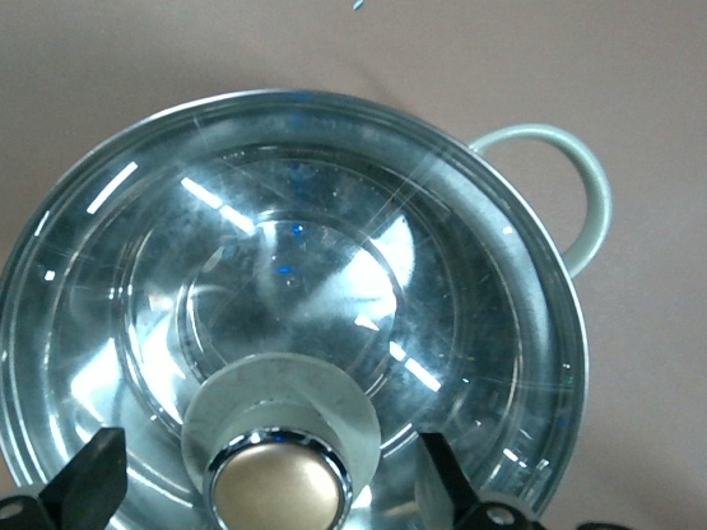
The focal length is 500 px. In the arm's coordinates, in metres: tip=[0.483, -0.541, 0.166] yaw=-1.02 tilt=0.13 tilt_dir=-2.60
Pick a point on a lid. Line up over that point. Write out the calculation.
Lid: pixel (317, 227)
Spot straight below the gripper: (272, 458)
Gap right in the image ~ 0.020 m
Gap up in the image ~ 0.059 m
Image right, in the arm's axes = (cos(yaw), sin(yaw)) = (cos(-1.02), sin(-1.02)) = (0.523, -0.852)
Image up, in the arm's axes = (-sin(yaw), cos(yaw)) = (0.852, 0.523)
Move = gap right * image right + gap up * image up = 0.020 * (0.523, -0.852) + 0.059 * (0.852, 0.523) = (0.061, 0.014) m
Target = tip + move = (0.483, -0.541) + (0.061, 0.014) = (0.544, -0.527) m
Distance to move = sqrt(0.061**2 + 0.014**2) = 0.063 m
Lined up to begin with (within 0.02 m)? 0.063 >= 0.02, so no
